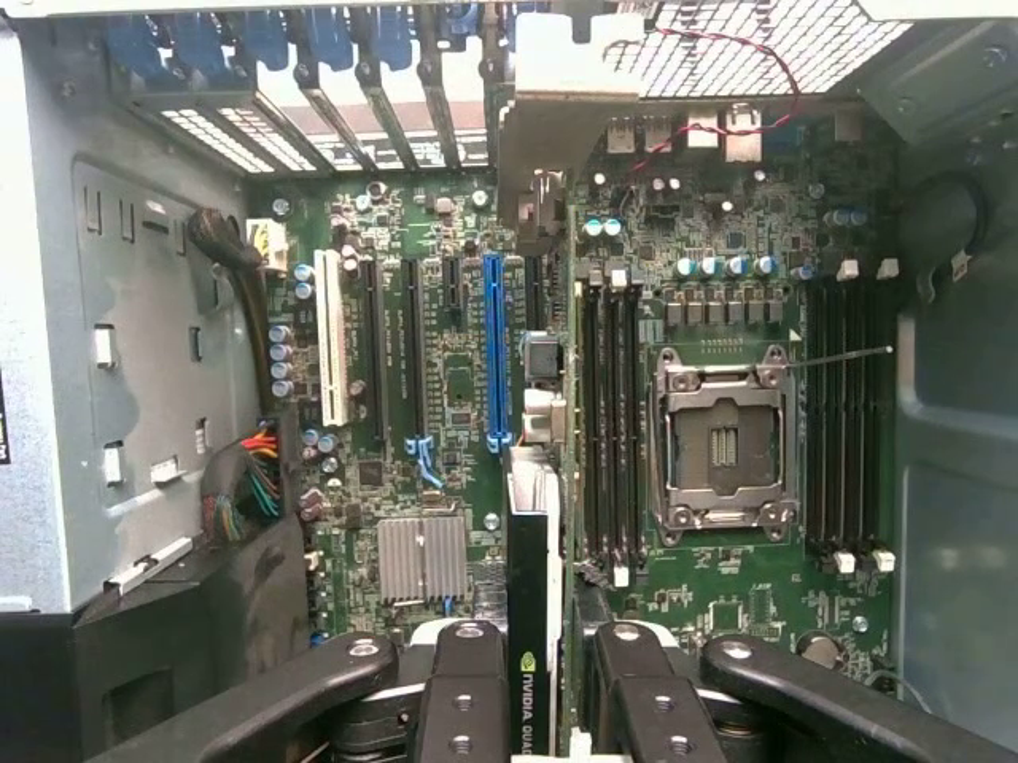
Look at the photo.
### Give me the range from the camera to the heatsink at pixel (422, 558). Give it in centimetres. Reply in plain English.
Depth: 32.3 centimetres.

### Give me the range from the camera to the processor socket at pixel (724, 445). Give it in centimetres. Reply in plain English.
Depth: 32.3 centimetres.

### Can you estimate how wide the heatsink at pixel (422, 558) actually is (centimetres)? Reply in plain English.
4.4 centimetres wide.

